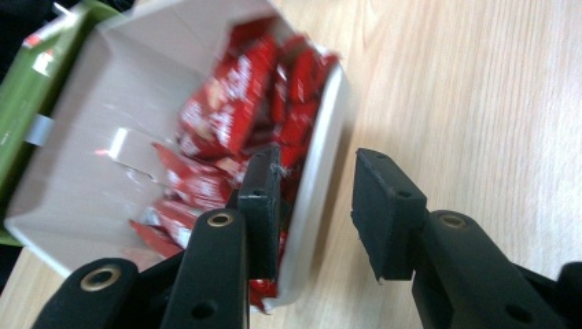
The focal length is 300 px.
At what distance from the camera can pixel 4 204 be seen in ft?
0.53

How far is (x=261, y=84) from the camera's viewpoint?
0.13 m

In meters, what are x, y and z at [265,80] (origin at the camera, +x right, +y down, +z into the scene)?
(-0.012, -0.039, 0.136)

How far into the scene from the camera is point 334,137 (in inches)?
5.97

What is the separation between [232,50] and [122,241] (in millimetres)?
146

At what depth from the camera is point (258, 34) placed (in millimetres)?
142

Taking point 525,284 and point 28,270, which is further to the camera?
point 28,270

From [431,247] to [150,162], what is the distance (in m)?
0.21

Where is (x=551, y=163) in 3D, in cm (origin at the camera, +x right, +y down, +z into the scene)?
(11.7, 0.0, 13.3)

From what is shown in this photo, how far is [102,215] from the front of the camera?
0.666 ft

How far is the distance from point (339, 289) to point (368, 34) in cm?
17.5

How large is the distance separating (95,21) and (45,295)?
351 mm

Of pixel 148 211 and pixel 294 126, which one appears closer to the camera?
pixel 294 126

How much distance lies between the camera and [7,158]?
0.524ft

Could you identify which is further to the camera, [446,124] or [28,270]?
[28,270]

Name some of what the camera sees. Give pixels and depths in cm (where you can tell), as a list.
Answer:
- green sleeve (21, 103)
- red packets (234, 103): 14.2 cm

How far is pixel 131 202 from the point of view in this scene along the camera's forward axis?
0.22 meters

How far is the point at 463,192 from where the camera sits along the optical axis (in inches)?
5.88
